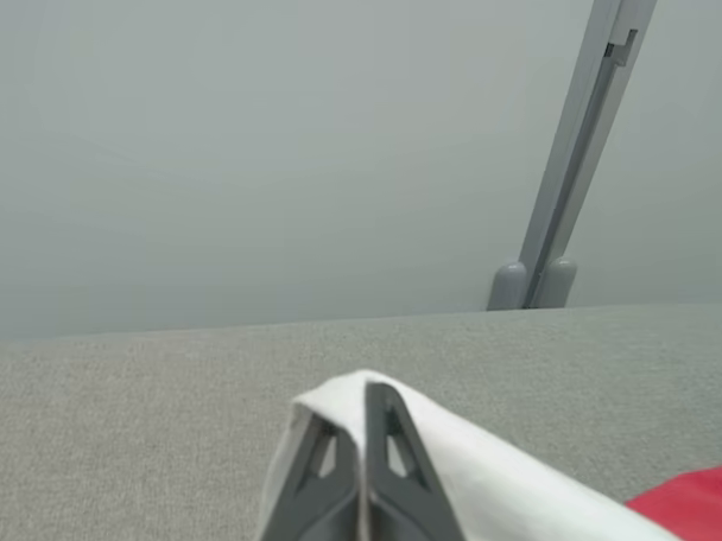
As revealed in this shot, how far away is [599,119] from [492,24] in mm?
172

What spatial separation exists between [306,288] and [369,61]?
256 millimetres

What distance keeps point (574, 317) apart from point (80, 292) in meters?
0.486

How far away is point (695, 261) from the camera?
779 mm

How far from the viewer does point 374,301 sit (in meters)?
0.701

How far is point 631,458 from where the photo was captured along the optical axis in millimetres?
310

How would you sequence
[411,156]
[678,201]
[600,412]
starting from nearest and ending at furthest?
[600,412] → [411,156] → [678,201]

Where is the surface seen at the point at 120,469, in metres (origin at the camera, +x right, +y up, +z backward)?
(-0.125, -0.104, -0.296)

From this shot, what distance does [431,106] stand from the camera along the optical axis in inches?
22.80

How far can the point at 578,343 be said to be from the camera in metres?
0.409

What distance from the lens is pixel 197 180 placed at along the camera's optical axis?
1.873 ft

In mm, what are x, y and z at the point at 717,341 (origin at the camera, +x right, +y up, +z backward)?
(267, -53, -425)

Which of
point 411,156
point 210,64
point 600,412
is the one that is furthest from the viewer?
point 411,156

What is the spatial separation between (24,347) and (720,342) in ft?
1.623

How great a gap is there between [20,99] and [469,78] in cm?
39.6

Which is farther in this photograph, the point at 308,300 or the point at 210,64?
the point at 308,300

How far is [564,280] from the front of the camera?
2.474 feet

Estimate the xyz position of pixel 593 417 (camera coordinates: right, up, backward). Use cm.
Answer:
(13.8, -8.8, -33.8)

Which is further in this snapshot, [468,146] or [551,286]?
[551,286]

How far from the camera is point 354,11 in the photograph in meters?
0.516

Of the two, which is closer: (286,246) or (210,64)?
(210,64)

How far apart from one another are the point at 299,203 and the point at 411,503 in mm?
547

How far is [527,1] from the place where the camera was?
544 mm
